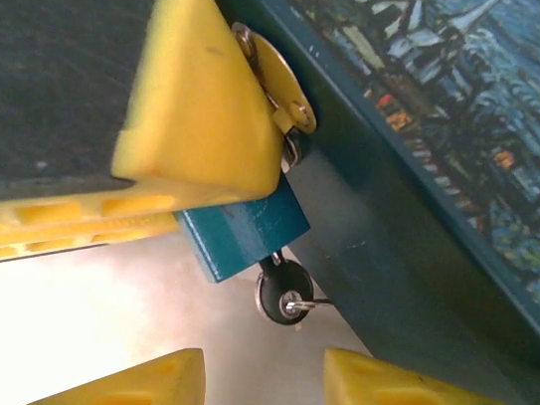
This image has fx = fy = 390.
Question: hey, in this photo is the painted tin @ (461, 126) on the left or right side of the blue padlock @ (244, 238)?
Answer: right

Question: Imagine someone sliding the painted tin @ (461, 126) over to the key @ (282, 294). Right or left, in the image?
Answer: left

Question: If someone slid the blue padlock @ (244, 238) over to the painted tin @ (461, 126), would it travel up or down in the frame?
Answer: up

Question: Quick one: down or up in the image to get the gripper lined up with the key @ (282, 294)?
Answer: up

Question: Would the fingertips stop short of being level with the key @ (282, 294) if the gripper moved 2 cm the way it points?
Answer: no

